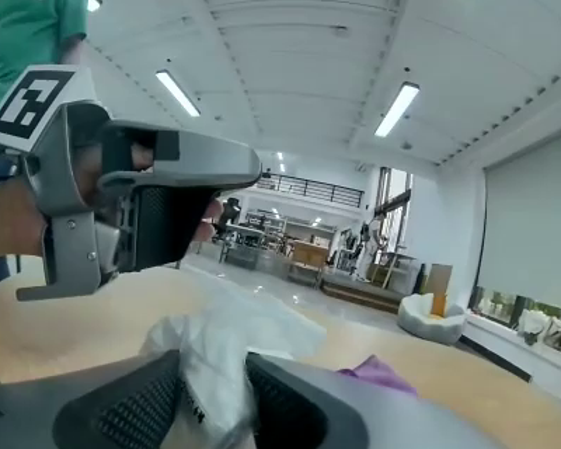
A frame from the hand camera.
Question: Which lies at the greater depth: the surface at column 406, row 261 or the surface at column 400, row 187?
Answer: the surface at column 400, row 187

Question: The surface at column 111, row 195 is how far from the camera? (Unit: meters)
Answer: 0.11 meters

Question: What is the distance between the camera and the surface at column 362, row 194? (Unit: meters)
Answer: 5.57 meters

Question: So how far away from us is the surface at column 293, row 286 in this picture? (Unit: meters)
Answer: 3.59 meters

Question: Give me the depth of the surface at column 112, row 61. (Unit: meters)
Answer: 2.21 meters

